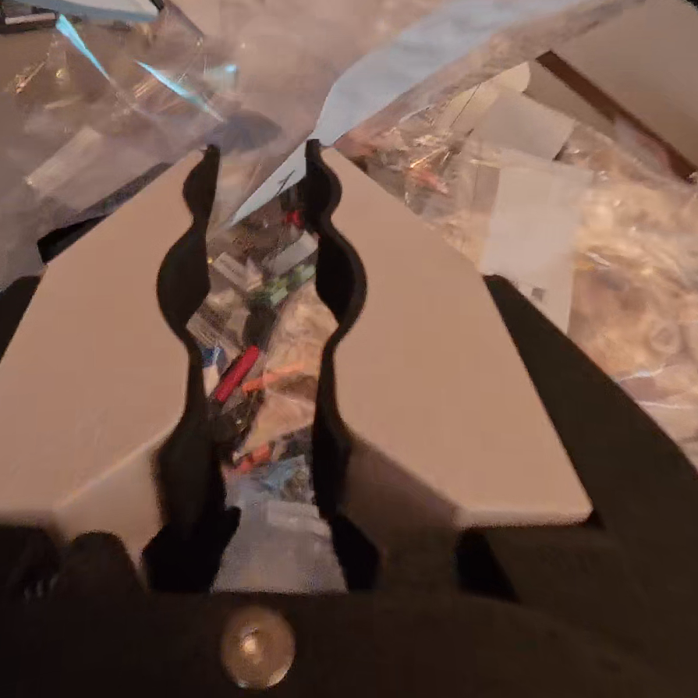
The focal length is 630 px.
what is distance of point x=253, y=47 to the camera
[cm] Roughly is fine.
About 14 centimeters.

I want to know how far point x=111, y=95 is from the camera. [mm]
About 256 millimeters.

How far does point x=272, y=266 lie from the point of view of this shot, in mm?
About 247 millimeters.

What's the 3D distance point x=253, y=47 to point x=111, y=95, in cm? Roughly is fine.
About 15 centimeters.

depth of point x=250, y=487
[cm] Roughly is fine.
About 22 centimeters.

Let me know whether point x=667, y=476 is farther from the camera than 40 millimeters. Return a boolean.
True

